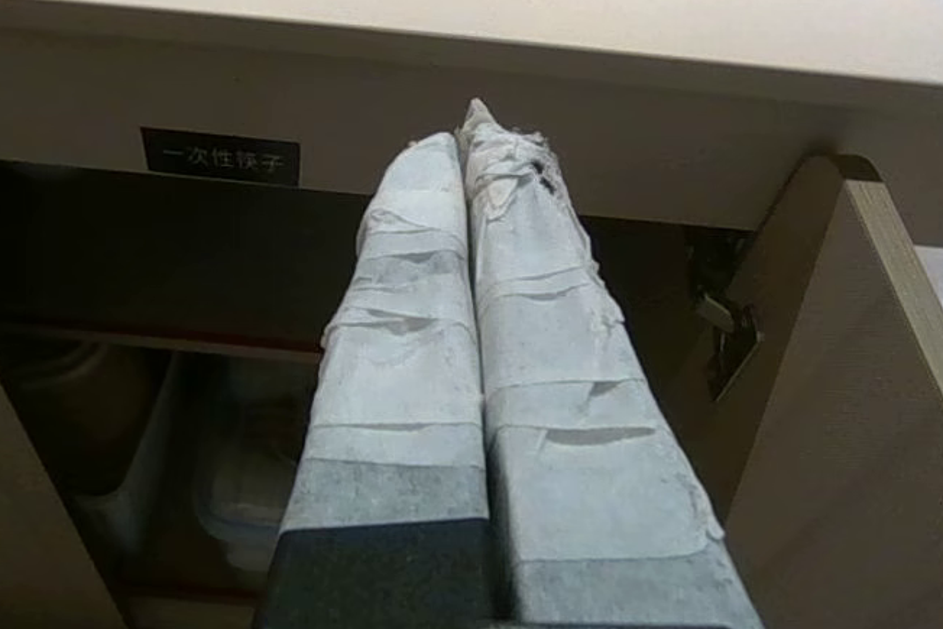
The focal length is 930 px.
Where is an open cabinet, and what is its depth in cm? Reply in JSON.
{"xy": [138, 260], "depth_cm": 71.0}
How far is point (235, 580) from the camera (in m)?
1.01
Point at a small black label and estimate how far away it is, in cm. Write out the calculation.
Location: (222, 155)
Edge pixels: (143, 149), (300, 165)
Size in the image = √((300 − 143)² + (165 − 149)²) = 158 px
Physical size ≈ 7.0 cm
Depth = focal length × physical size ÷ size in the image = 930 × 7.0 ÷ 158 = 41.2 cm
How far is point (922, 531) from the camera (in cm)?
30.7
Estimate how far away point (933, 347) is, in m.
0.31
